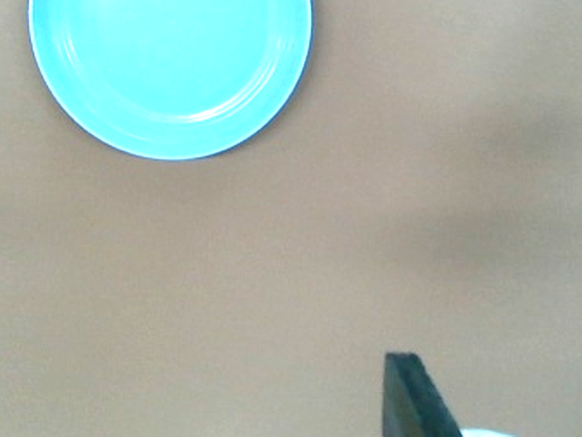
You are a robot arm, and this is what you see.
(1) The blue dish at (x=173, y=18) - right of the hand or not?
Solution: nope
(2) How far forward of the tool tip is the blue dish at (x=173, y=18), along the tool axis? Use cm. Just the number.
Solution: 33.6
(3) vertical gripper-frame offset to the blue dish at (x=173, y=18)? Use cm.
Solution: up by 9.9
